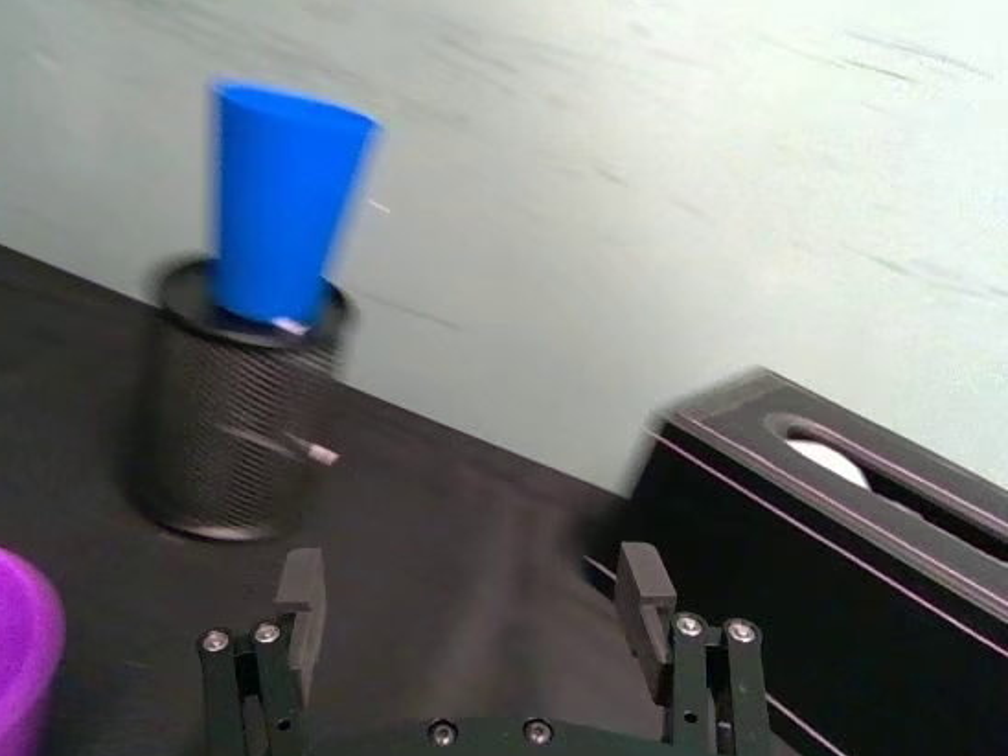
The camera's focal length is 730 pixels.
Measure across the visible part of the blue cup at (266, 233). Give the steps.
Real size ~ 9.3 cm
Edges: (248, 319), (297, 96)
Apparent size = sqrt((297 - 248)**2 + (319 - 96)**2) = 228 px
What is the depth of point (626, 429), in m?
0.674
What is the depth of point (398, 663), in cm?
27.2
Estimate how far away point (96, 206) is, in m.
0.803
